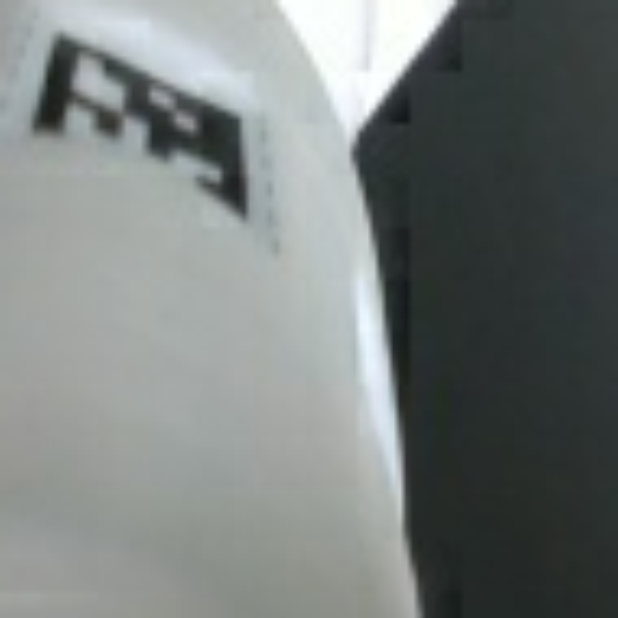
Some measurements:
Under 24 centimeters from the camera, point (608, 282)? no
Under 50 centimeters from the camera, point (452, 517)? yes
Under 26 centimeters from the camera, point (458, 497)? no
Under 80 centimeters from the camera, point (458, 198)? yes
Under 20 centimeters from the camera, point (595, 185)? no
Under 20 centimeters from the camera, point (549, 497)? no
